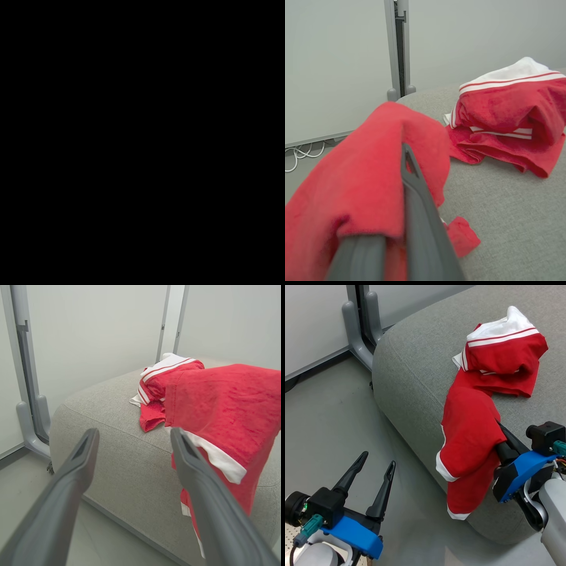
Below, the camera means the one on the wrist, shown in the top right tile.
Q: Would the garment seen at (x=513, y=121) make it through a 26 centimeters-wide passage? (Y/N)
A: Y
